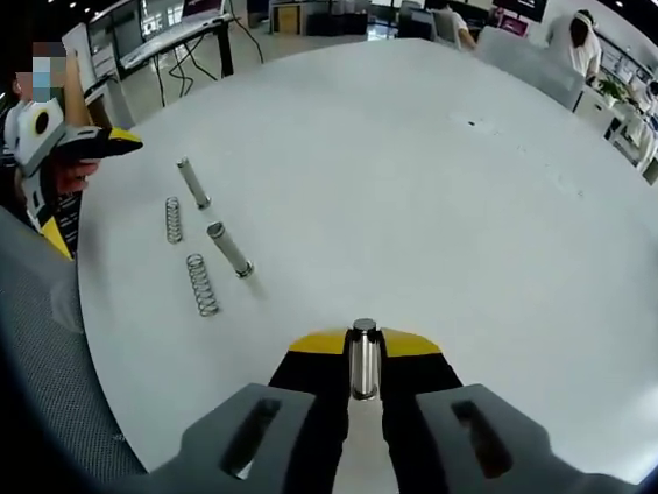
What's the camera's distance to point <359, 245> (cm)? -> ~21.0cm
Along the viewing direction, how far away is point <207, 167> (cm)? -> ~27.8cm
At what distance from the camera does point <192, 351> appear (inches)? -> ~6.2in
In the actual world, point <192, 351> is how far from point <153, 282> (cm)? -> ~8.2cm
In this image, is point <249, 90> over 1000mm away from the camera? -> nope
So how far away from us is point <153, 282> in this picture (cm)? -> ~18.8cm
